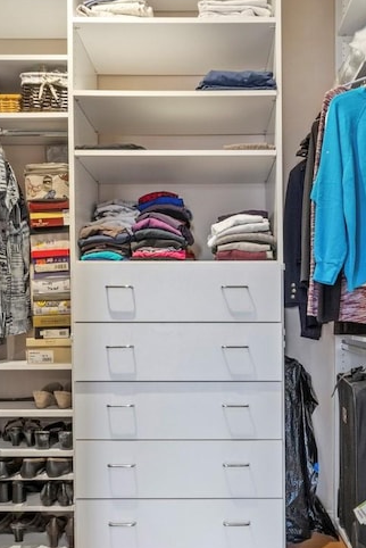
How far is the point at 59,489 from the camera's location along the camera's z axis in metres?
2.04

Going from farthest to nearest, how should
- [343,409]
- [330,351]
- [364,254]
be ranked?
[330,351], [343,409], [364,254]

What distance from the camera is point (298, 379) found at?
2.21 meters

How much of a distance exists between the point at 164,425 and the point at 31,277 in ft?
2.59

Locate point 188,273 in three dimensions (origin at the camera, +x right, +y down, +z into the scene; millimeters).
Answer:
(22, 5, 1917)

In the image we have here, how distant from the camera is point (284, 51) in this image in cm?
248

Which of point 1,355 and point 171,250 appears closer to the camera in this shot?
point 171,250

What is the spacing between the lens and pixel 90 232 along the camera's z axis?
2.08 meters

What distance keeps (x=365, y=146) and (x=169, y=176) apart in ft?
2.95

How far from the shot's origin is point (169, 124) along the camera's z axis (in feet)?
7.70

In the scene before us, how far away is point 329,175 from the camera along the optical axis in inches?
67.4

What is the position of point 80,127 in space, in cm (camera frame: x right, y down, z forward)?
(-39, -56, 217)

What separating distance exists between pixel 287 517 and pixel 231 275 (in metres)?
1.04

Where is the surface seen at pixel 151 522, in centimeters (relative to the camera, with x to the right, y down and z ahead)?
(-11, 91, 185)

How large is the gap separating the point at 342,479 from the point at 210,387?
69 centimetres

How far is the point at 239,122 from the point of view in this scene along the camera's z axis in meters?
2.31

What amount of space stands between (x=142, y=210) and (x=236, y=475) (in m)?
1.10

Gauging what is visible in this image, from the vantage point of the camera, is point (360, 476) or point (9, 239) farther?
point (9, 239)

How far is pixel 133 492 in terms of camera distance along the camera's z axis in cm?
186

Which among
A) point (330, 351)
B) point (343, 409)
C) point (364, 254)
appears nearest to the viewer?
point (364, 254)

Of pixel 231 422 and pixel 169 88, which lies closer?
pixel 231 422

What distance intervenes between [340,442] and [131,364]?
2.98 feet

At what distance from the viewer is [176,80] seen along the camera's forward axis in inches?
97.8
